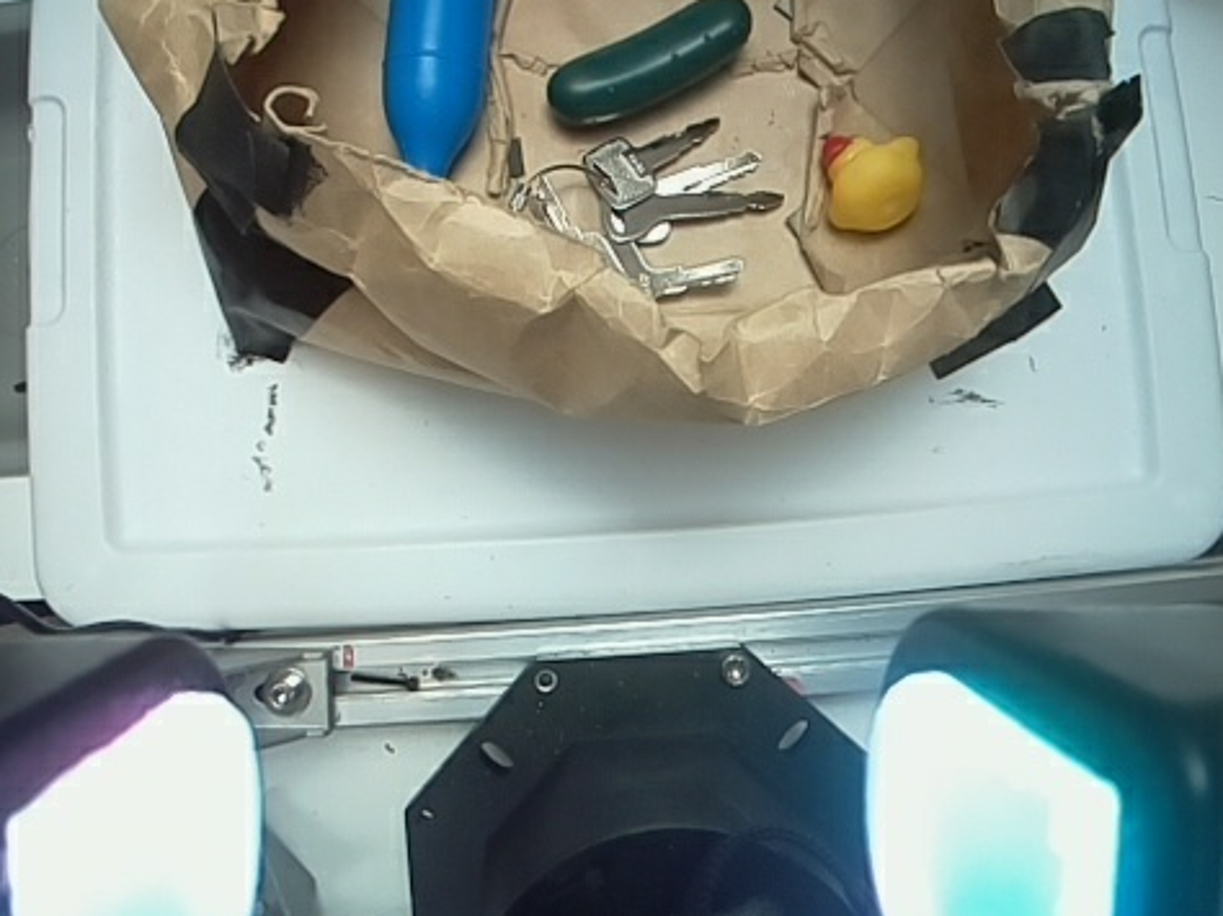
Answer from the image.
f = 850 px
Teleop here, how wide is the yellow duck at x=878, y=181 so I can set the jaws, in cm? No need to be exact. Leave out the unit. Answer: 3
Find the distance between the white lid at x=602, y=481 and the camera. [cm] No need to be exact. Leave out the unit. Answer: 29
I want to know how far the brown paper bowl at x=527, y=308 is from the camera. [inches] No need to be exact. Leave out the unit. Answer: 7
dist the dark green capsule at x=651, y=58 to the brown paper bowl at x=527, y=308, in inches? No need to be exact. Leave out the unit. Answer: 6
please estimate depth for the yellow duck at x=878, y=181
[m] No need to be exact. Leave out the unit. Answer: 0.27
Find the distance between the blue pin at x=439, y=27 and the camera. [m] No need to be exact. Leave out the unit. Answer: 0.28
